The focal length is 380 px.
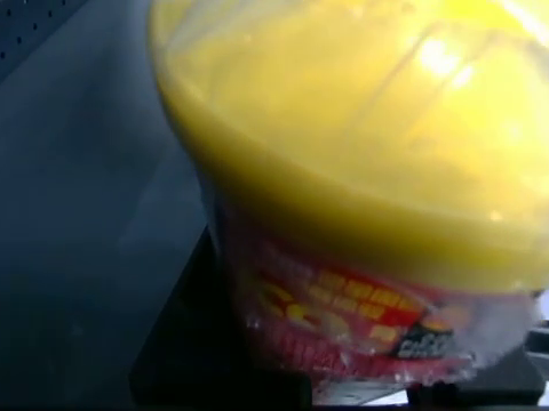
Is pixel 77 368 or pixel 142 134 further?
pixel 142 134

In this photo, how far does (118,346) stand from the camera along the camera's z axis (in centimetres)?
20.0

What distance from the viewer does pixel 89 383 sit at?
0.188m

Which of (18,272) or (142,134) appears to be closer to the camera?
(18,272)

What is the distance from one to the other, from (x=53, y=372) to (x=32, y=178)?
5.11 inches

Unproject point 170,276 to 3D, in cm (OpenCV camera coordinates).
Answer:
(-6.2, 4.3, 22.5)

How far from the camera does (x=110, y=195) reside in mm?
249

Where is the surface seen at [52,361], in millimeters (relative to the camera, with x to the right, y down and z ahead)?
(-112, 79, 190)

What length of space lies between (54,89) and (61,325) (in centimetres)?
20.2

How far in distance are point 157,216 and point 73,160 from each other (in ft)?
0.254

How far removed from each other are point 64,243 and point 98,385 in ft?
0.282

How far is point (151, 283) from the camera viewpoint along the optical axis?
22.1cm

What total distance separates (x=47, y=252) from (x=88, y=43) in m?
0.222

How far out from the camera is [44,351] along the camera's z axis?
192mm

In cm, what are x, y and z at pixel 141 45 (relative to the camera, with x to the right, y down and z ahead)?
(-12.4, -15.0, 35.5)

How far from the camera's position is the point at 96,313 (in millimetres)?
207

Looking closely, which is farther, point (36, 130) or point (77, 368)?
point (36, 130)

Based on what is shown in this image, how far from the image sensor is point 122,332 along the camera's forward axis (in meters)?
0.204

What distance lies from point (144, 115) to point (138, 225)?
10.3 cm

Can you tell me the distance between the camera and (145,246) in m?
0.232

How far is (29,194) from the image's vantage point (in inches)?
9.61
